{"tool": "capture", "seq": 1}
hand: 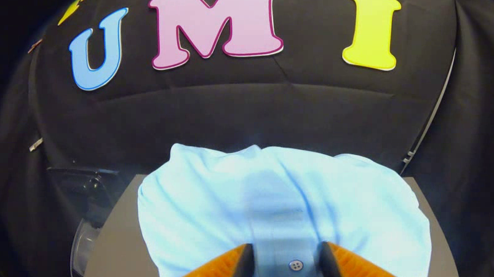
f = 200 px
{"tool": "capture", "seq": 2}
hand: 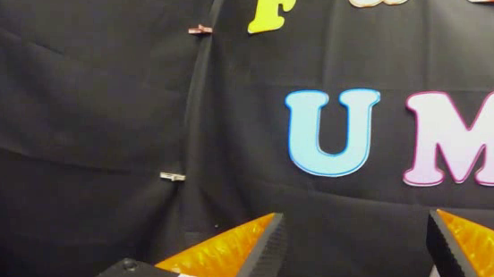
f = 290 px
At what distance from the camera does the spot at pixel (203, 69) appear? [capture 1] 49.7 centimetres.
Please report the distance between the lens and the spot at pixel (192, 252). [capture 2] 11.7 centimetres.
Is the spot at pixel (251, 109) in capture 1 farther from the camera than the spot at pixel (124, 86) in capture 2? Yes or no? No.
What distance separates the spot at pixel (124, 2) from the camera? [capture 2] 100.6 centimetres.
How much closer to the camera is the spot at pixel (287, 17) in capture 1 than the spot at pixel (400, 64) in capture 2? 36.4 centimetres.
